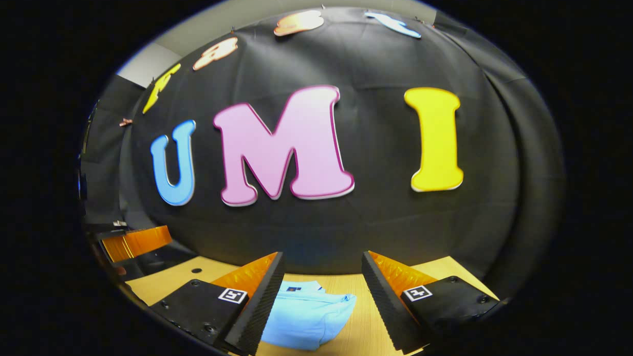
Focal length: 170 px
How far does point (430, 91) lie from the point of view of this shot?
A. 15.0 cm B. 30.1 cm
Answer:
B
quick check: point (192, 138) or point (365, 66) closer to cam?
A. point (365, 66) B. point (192, 138)
Answer:
A
the depth at point (412, 130)?
A. 72.1 cm B. 33.6 cm
Answer:
B
So how far away from us is point (435, 264) in this picture?
A. 60.8 cm B. 103.1 cm C. 175.1 cm D. 35.8 cm
Answer:
D
depth of point (362, 139)
A. 17.5 cm B. 36.0 cm C. 8.5 cm D. 4.1 cm
Answer:
B
If you measured straight from point (435, 264) to point (362, 139) with a ruler, what would you get?
A. 76.0 cm B. 50.4 cm
Answer:
B
the depth at point (338, 291)?
A. 36.1 cm B. 17.4 cm C. 74.9 cm
Answer:
A
